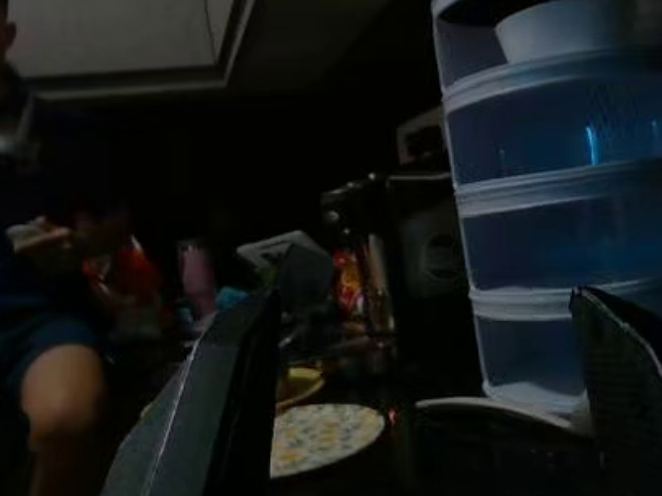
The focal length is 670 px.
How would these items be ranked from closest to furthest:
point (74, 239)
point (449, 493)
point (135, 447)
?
point (135, 447) < point (449, 493) < point (74, 239)

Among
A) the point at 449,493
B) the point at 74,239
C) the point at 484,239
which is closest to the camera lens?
the point at 449,493

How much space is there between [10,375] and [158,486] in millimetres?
1127

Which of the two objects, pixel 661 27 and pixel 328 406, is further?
pixel 328 406

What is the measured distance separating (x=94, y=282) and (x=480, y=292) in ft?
2.691

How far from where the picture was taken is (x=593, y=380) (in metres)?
0.102

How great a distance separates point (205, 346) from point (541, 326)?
1.748 ft

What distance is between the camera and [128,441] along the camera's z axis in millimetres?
78

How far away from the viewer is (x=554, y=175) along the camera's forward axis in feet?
1.768

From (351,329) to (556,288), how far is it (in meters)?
0.478

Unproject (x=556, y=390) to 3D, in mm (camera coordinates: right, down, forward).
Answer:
(201, 127, 585)

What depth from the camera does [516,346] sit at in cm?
60.1

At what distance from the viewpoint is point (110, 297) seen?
123.6 centimetres

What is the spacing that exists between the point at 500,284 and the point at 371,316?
328 millimetres

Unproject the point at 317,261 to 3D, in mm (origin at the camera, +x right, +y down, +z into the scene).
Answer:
(-24, 22, 1207)

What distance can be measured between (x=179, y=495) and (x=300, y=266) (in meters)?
1.138

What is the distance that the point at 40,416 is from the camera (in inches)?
38.12

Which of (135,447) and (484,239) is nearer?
(135,447)

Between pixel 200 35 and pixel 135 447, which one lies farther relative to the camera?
pixel 200 35

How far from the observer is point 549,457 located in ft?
1.622

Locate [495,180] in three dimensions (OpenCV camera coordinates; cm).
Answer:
(14.4, -5.9, 56.8)

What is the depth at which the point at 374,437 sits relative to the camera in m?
0.591

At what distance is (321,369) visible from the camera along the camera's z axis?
2.786 ft
